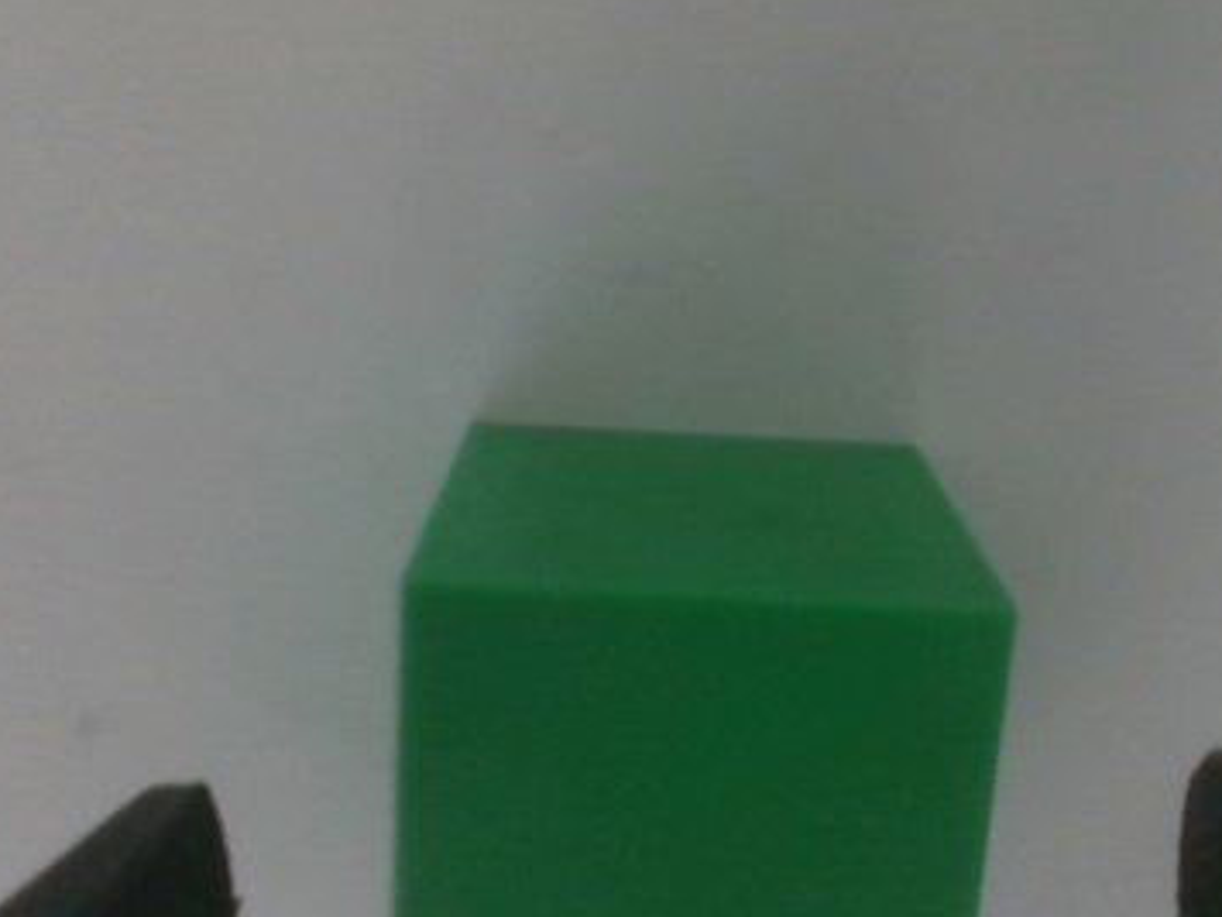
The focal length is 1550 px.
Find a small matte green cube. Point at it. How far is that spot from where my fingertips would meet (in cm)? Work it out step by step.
Where the fingertips would meet: at (735, 876), depth ~ 11.9 cm
Small matte green cube: at (712, 609), depth ~ 12.7 cm
Forward = object depth - fingertip depth = 12.7 - 11.9 = 0.8 cm
Right of the fingertips ~ -0.2 cm
Down from the fingertips ~ -2.0 cm
Distance = sqrt(forward**2 + right**2 + down**2) = sqrt(0.8**2 + (-0.2)**2 + (-2.0)**2) = 2.2 cm
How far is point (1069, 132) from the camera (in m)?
0.16
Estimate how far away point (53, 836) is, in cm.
17.9
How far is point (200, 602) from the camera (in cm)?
17.1
